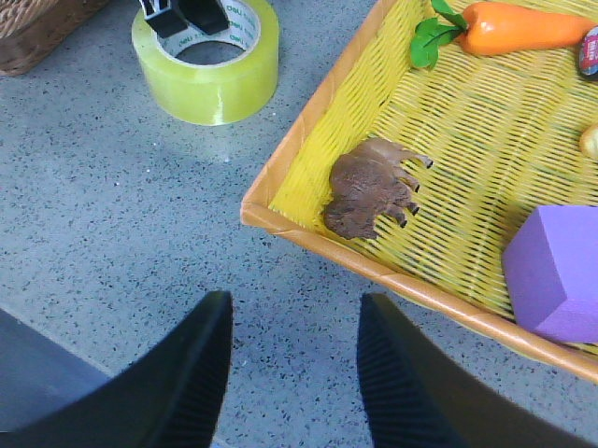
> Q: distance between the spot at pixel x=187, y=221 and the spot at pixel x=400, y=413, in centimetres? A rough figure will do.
approx. 26 cm
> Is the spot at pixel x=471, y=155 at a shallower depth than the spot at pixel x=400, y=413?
no
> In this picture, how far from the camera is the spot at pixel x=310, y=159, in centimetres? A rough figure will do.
approx. 28 cm
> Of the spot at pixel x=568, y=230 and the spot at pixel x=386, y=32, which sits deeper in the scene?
the spot at pixel x=386, y=32
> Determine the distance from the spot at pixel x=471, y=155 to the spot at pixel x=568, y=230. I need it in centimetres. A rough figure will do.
approx. 11 cm
